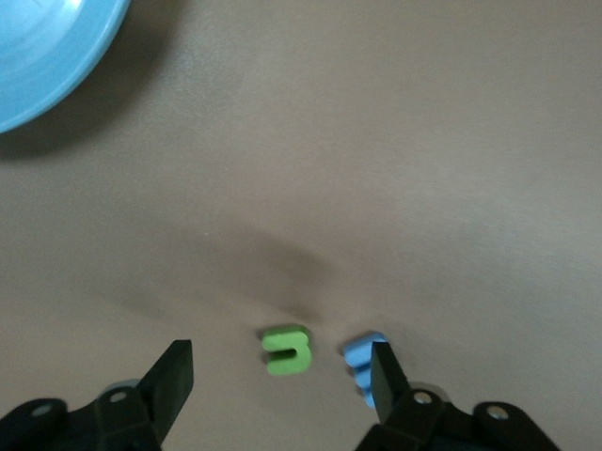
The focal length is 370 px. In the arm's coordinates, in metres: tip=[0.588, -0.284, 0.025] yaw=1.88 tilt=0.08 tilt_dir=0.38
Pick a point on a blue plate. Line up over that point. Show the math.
Blue plate: pixel (53, 39)
Going straight down, the gripper lands at: (283, 341)
Error right in the picture ≈ -0.094 m
Error up in the picture ≈ 0.144 m
Picture right, in the arm's axes = (cos(yaw), sin(yaw)) = (cos(1.88), sin(1.88)) = (-0.304, 0.953)
Picture up, in the arm's axes = (-sin(yaw), cos(yaw)) = (-0.953, -0.304)
Move = error right * picture right + error up * picture up = -0.094 * (-0.304, 0.953) + 0.144 * (-0.953, -0.304) = (-0.109, -0.133) m
New position = tip + move = (0.588, -0.284) + (-0.109, -0.133) = (0.479, -0.417) m
Distance to move = sqrt((-0.109)^2 + (-0.133)^2) = 0.172 m
Lined up before moving (within 0.02 m)? 0.172 >= 0.02, so no
